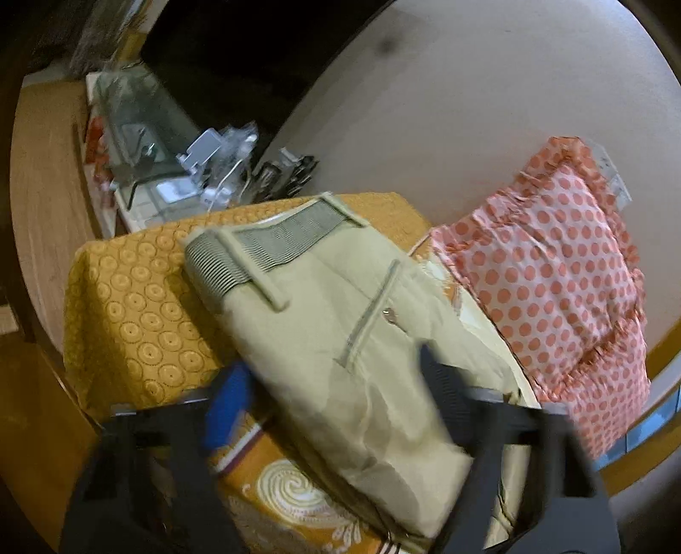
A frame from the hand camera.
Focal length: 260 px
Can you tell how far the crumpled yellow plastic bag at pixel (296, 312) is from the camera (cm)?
The camera can't see the crumpled yellow plastic bag from here.
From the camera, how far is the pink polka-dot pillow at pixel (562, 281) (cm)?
Close to 37.7 cm.
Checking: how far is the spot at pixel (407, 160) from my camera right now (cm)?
About 55.7 cm from the camera.
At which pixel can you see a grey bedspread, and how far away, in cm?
I can't find the grey bedspread in this picture.
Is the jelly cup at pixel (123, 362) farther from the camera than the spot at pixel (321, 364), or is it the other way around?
I can't find the jelly cup in this picture.
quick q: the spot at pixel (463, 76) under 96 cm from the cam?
Yes
